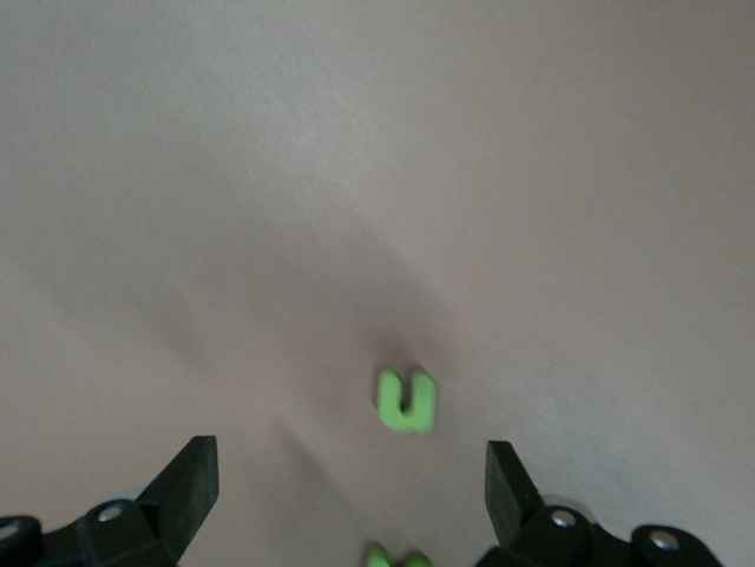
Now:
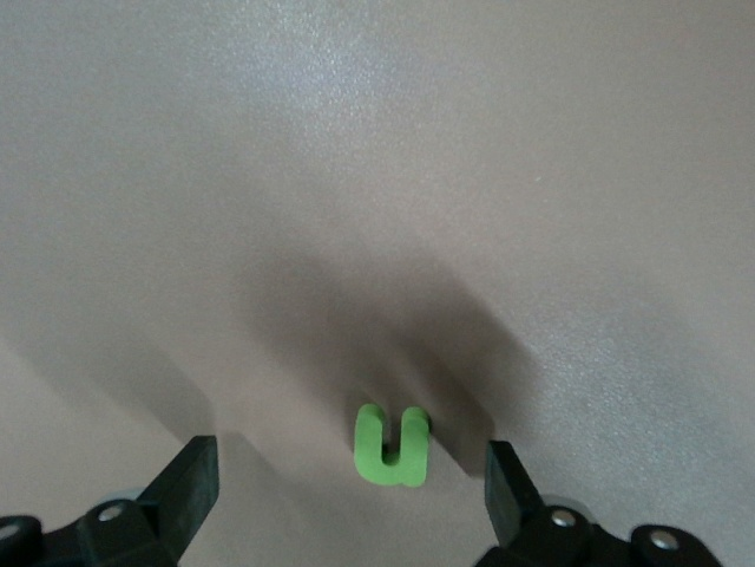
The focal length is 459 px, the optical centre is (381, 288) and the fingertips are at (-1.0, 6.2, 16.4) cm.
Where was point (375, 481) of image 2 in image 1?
[395, 430]
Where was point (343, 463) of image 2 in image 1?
[367, 415]
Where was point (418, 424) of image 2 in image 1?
[427, 385]
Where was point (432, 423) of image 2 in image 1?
[437, 387]
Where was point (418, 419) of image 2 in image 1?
[426, 381]
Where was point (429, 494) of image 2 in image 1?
[436, 443]
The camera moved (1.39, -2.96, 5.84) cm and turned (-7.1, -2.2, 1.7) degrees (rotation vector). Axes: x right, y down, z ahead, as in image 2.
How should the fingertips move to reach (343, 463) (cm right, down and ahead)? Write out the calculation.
Same point in image 1: (367, 415)
Lens distortion: small
Corrected for the turn = (367, 415) rotated by (7.1, 2.2, -1.7) degrees = (388, 356)
Shift in y = 356 − 463 = -107 px
Pixels from centre = 356 − 288 = 68 px
Depth = (focal length × move down − pixels from centre × move ahead) / shift = (459 × (-2.96) − 68 × 5.84) / (-107) = (-1358.64 − 397.12) / (-107) = -1755.76 / (-107) = 16.4 cm
Right of the camera = (x − centre x) × depth / focal length = (343 − 381) × 16.4 / 459 = -1.4 cm
Down from the camera = (y − centre y) × depth / focal length = (463 − 288) × 16.4 / 459 = 6.3 cm
From the fingertips = (right, down, depth) − fingertips = (-1.4, 6.3, 16.4) − (-1.0, 6.2, 16.4) = (-0.4, 0.1, 0.0) cm
Between the fingers? yes
